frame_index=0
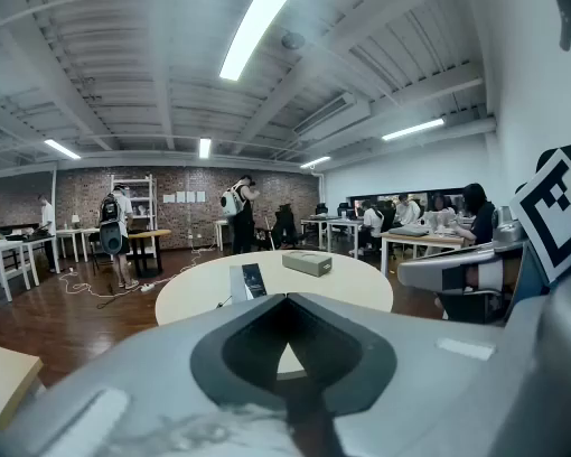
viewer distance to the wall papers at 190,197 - 4.19 metres
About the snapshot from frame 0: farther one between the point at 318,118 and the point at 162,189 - the point at 162,189
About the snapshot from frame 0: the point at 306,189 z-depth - 6.03 metres
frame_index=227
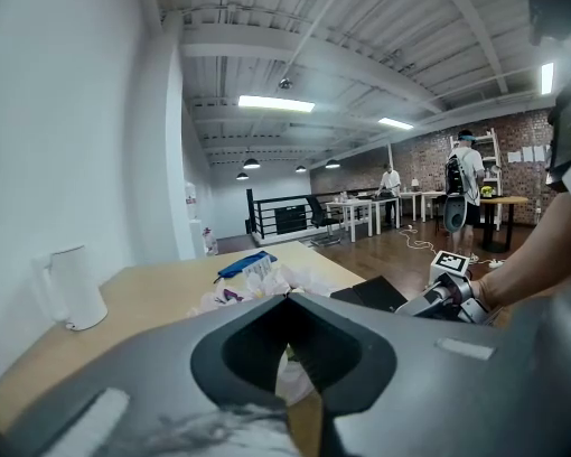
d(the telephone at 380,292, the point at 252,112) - 3.69 metres
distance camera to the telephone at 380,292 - 0.29 metres
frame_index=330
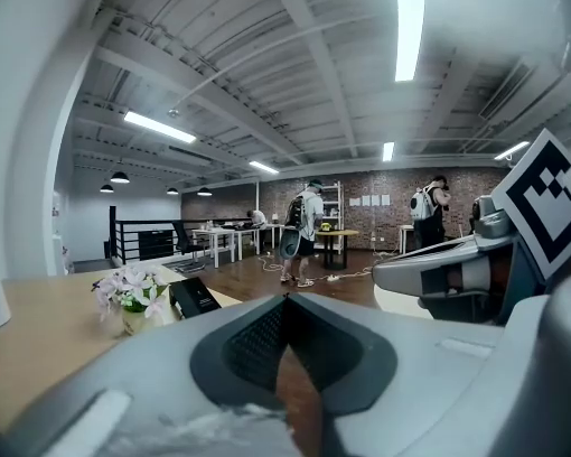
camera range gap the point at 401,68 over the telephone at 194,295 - 0.40 metres
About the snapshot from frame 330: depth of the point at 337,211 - 4.47 metres
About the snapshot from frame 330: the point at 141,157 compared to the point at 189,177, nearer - the point at 141,157
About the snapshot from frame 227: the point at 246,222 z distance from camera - 4.97 metres
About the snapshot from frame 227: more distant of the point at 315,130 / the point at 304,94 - the point at 315,130
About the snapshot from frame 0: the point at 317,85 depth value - 2.01 metres
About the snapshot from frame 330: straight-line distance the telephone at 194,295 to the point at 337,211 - 4.37 metres
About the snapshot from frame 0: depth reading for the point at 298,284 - 0.69 metres
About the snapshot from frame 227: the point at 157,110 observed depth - 0.83 metres
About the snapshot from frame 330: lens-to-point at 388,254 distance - 3.97 metres
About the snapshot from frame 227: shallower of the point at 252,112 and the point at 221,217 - the point at 252,112
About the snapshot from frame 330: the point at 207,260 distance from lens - 3.79 metres
